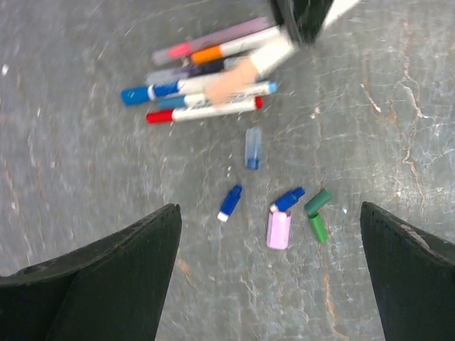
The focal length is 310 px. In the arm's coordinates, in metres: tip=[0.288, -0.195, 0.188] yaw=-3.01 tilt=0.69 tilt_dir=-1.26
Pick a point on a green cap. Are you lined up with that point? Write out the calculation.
Green cap: pixel (318, 226)
Where the gripper would land if lowered straight down: (295, 155)
Offset right in the image ≈ 0.025 m
Offset up in the image ≈ -0.075 m
Image right, in the arm's axes = (cos(yaw), sin(yaw)) = (cos(-3.01), sin(-3.01)) = (-0.991, -0.131)
Image up, in the arm's axes = (-sin(yaw), cos(yaw)) = (0.131, -0.991)
Move = offset right * image right + offset up * image up = 0.025 * (-0.991, -0.131) + (-0.075) * (0.131, -0.991) = (-0.035, 0.071) m
New position = tip + move = (0.288, -0.195) + (-0.035, 0.071) = (0.253, -0.124) m
Distance to move = sqrt((-0.035)^2 + 0.071^2) = 0.079 m
Lined up (within 0.02 m)? 0.079 >= 0.02, so no
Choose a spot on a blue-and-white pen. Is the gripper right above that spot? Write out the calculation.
Blue-and-white pen: pixel (139, 95)
Where the gripper would land if lowered straight down: (295, 155)
Offset right in the image ≈ -0.156 m
Offset up in the image ≈ 0.062 m
Image right, in the arm's axes = (cos(yaw), sin(yaw)) = (cos(-3.01), sin(-3.01)) = (-0.991, -0.131)
Image up, in the arm's axes = (-sin(yaw), cos(yaw)) = (0.131, -0.991)
Move = offset right * image right + offset up * image up = -0.156 * (-0.991, -0.131) + 0.062 * (0.131, -0.991) = (0.163, -0.041) m
New position = tip + move = (0.288, -0.195) + (0.163, -0.041) = (0.451, -0.236) m
Distance to move = sqrt(0.163^2 + (-0.041)^2) = 0.168 m
Lined up (within 0.02 m)? 0.168 >= 0.02, so no
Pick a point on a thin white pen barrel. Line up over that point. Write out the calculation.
Thin white pen barrel: pixel (194, 113)
Where the gripper would land if lowered straight down: (295, 155)
Offset right in the image ≈ -0.101 m
Offset up in the image ≈ 0.044 m
Image right, in the arm's axes = (cos(yaw), sin(yaw)) = (cos(-3.01), sin(-3.01)) = (-0.991, -0.131)
Image up, in the arm's axes = (-sin(yaw), cos(yaw)) = (0.131, -0.991)
Move = offset right * image right + offset up * image up = -0.101 * (-0.991, -0.131) + 0.044 * (0.131, -0.991) = (0.106, -0.030) m
New position = tip + move = (0.288, -0.195) + (0.106, -0.030) = (0.394, -0.225) m
Distance to move = sqrt(0.106^2 + (-0.030)^2) = 0.110 m
Already lined up (within 0.02 m)? 0.110 >= 0.02, so no
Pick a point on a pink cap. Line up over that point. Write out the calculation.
Pink cap: pixel (280, 218)
Where the gripper would land if lowered straight down: (295, 155)
Offset right in the image ≈ -0.013 m
Offset up in the image ≈ -0.064 m
Image right, in the arm's axes = (cos(yaw), sin(yaw)) = (cos(-3.01), sin(-3.01)) = (-0.991, -0.131)
Image up, in the arm's axes = (-sin(yaw), cos(yaw)) = (0.131, -0.991)
Move = offset right * image right + offset up * image up = -0.013 * (-0.991, -0.131) + (-0.064) * (0.131, -0.991) = (0.004, 0.065) m
New position = tip + move = (0.288, -0.195) + (0.004, 0.065) = (0.292, -0.130) m
Distance to move = sqrt(0.004^2 + 0.065^2) = 0.065 m
Already lined up (within 0.02 m)? 0.065 >= 0.02, so no
